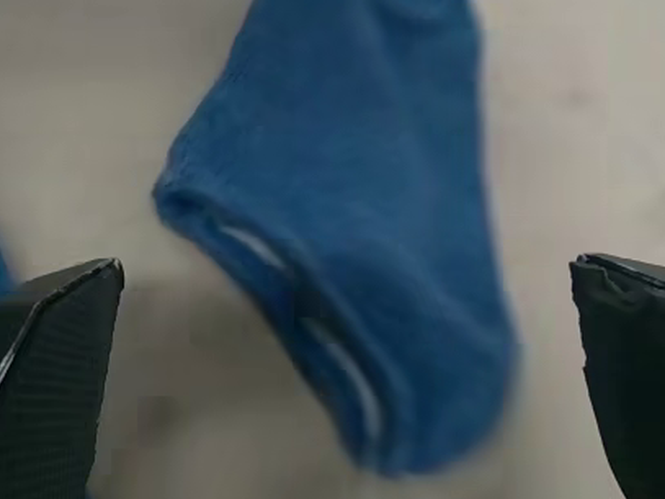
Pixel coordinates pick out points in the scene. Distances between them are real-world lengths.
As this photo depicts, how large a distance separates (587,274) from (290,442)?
0.057 m

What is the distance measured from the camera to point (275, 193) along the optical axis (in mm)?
136

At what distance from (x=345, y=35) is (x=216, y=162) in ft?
0.188

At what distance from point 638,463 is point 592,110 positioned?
0.174 m

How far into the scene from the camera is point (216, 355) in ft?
0.383

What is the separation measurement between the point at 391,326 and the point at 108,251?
2.22 inches

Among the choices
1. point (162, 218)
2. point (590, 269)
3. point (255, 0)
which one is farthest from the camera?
point (255, 0)

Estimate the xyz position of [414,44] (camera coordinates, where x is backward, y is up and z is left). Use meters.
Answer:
(-0.187, 0.060, -0.024)

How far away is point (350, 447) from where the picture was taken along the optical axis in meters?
0.121

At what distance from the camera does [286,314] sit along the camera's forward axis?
12.7cm

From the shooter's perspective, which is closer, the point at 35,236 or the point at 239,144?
the point at 35,236

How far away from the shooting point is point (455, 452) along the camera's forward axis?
0.414 feet

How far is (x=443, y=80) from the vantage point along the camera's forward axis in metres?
0.194

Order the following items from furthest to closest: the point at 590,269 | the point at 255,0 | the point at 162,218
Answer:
the point at 255,0, the point at 162,218, the point at 590,269

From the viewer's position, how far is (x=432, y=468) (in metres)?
0.124

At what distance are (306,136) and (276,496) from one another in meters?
0.077

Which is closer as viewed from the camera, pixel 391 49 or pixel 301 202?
pixel 301 202

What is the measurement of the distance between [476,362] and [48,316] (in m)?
0.088

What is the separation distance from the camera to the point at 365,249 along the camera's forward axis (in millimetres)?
133

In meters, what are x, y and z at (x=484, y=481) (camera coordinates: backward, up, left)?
(-0.125, -0.043, -0.028)

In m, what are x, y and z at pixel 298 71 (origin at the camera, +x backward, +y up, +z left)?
(-0.156, 0.044, 0.009)

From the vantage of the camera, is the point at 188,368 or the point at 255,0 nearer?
the point at 188,368

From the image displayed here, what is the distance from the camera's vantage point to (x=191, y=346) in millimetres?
115
